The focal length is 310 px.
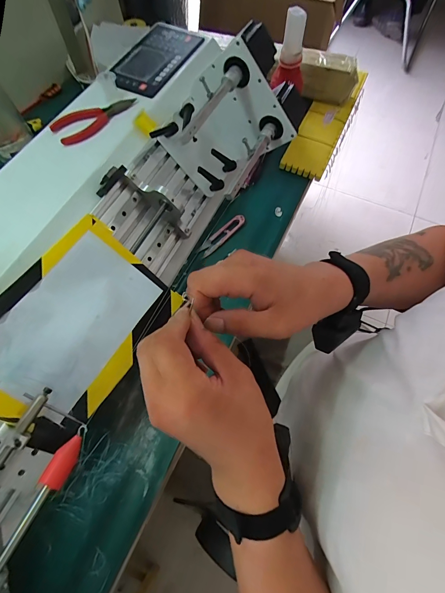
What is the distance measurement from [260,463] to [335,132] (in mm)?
624

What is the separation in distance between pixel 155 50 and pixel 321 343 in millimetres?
532

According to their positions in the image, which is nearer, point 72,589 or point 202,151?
point 72,589

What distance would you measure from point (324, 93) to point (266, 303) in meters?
0.576

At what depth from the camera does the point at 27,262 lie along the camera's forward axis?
348 millimetres

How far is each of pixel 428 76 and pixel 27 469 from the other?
2.719 metres

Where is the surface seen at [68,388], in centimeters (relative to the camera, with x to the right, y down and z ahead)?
(-16.0, 9.5, 31.8)

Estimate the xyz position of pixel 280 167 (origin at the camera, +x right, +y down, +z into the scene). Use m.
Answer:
(0.110, -0.246, 0.582)

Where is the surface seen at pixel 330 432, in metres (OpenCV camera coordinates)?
(0.108, 0.137, 0.308)

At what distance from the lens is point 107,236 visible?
349 mm

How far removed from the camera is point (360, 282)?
326 mm

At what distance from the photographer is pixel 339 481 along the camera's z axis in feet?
0.869

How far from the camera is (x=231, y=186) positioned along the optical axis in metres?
0.395

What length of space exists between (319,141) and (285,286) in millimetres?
472

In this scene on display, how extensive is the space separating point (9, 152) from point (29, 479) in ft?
1.848

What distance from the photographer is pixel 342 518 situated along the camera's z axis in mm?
244

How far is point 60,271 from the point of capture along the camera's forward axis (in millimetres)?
326

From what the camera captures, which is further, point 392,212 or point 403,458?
point 392,212

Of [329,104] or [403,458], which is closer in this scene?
[403,458]

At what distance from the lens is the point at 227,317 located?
27.0cm

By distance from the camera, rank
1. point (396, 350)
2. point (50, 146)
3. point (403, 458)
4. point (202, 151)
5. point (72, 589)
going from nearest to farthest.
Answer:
point (403, 458) → point (396, 350) → point (72, 589) → point (50, 146) → point (202, 151)

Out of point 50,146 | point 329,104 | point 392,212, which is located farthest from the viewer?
point 392,212

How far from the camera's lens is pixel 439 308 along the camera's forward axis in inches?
10.77
